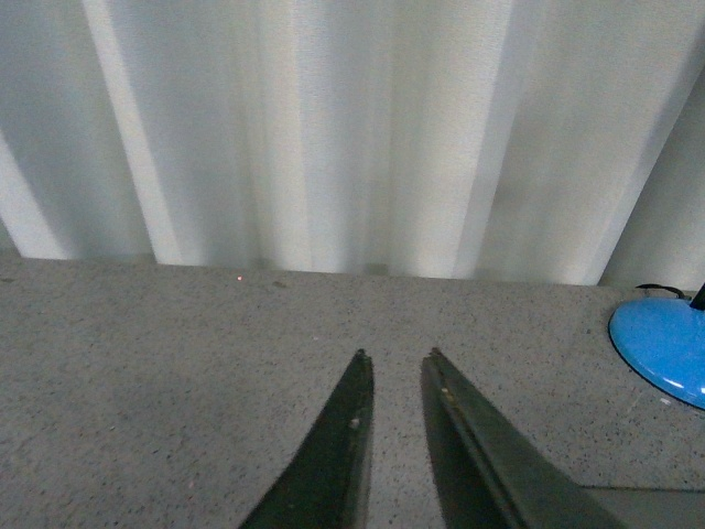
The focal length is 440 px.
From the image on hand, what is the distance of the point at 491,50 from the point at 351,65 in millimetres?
112

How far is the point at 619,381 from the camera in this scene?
0.375 metres

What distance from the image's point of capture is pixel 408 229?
466mm

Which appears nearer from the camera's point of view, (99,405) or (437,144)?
(99,405)

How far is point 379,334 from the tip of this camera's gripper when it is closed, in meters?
0.310

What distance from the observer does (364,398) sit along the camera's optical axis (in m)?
0.079

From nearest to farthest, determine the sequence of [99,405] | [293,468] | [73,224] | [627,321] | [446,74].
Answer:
1. [293,468]
2. [99,405]
3. [446,74]
4. [627,321]
5. [73,224]

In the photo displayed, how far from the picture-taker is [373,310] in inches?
17.21

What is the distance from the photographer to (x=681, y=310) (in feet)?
1.371

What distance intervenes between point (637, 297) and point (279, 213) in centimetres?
39.8

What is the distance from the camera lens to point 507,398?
0.353 metres

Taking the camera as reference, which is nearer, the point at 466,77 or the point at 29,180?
the point at 466,77

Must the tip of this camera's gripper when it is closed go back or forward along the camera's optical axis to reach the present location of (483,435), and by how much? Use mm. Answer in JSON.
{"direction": "back", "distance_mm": 31}

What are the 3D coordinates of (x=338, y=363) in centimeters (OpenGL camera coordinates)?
(-1.1, -7.8, -37.7)

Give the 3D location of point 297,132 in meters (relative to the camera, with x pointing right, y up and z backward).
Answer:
(-0.047, 0.121, -0.382)

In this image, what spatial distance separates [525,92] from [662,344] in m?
0.257

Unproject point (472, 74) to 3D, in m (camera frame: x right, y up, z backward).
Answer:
(0.098, 0.160, -0.355)

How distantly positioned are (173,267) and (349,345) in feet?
0.734

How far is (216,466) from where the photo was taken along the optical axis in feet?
0.959

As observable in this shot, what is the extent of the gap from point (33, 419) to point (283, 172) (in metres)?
0.278

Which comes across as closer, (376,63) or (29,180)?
(376,63)

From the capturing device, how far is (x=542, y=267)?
19.91 inches

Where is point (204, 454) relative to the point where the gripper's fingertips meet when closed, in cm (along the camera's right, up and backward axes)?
(-11.0, -10.4, -19.8)

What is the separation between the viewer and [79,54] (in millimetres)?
390

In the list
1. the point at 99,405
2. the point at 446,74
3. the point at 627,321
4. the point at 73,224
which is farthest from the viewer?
the point at 73,224

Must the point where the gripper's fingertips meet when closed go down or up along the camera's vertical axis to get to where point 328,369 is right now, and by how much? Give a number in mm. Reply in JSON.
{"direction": "down", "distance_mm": 61}

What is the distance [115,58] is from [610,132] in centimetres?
43.4
